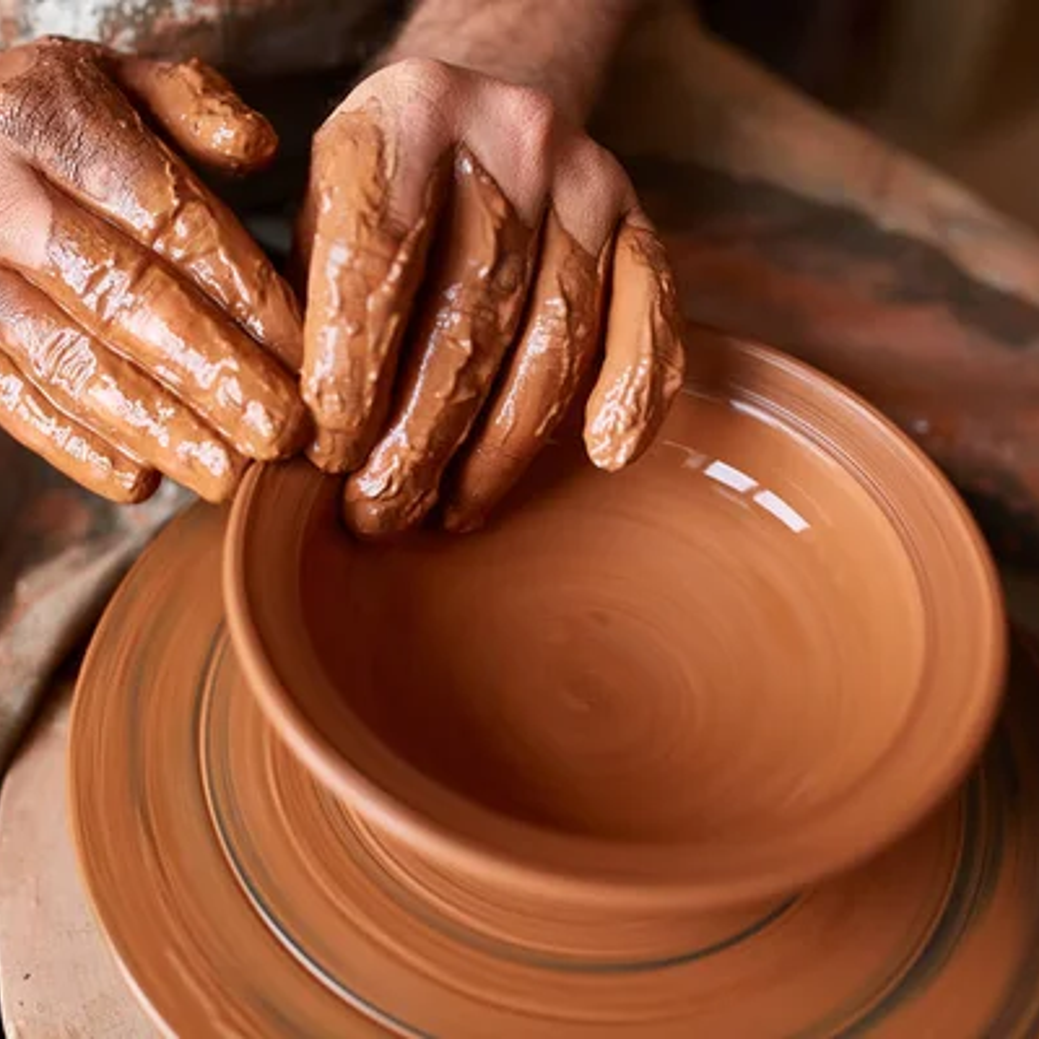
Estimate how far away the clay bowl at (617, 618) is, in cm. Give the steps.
Edges: (224, 614), (1004, 614)
Physical size ≈ 20.6 cm
Size in the image = 1004 − 224 = 780 px
Focal length ≈ 2220 px
Depth = focal length × physical size / size in the image = 2220 × 20.6 / 780 = 58.6 cm
